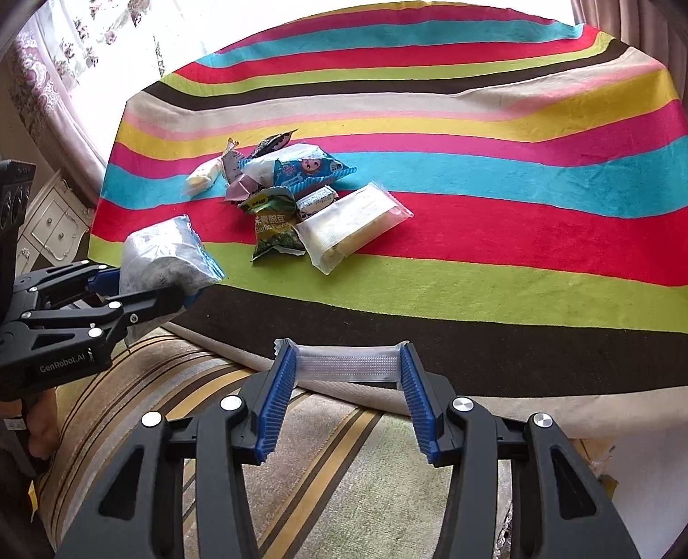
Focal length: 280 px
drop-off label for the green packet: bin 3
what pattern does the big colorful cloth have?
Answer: wide multicolored stripes
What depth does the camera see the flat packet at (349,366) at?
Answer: 116 millimeters
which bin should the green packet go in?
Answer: the green packet should go in bin 3.
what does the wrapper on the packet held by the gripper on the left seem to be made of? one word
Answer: plastic
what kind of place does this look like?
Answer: a room in a home, by a curtained window
